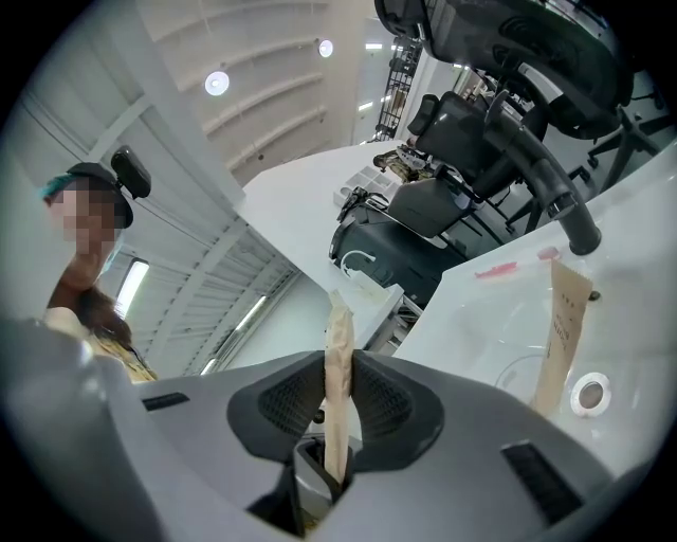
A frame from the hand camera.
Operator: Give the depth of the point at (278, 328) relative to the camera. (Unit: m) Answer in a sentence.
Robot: The point at (278, 328) lies at roughly 4.257 m from the camera.
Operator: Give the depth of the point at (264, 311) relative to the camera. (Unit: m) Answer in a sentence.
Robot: The point at (264, 311) lies at roughly 4.216 m from the camera.
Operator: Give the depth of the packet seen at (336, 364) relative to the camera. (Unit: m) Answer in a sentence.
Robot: The packet seen at (336, 364) lies at roughly 0.095 m from the camera.
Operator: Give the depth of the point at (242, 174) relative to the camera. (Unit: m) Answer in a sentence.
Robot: The point at (242, 174) lies at roughly 4.210 m from the camera.
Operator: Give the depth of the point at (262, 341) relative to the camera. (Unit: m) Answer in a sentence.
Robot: The point at (262, 341) lies at roughly 4.128 m from the camera.
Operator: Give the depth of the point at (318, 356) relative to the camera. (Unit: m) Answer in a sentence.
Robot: The point at (318, 356) lies at roughly 0.096 m from the camera.
